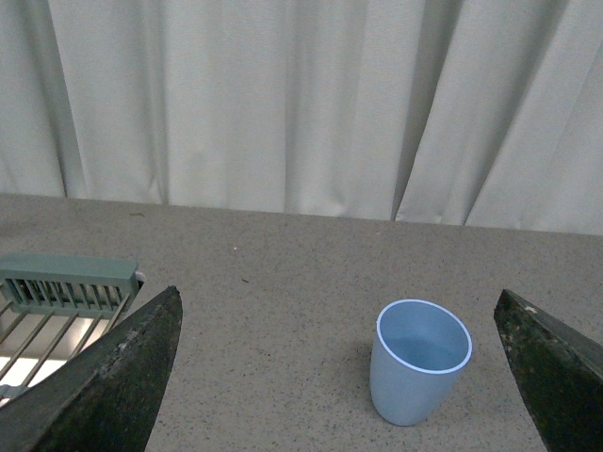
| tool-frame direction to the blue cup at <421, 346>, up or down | down |
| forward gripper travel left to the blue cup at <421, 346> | 18.2 centimetres |
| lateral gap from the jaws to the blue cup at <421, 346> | 10.8 centimetres right |
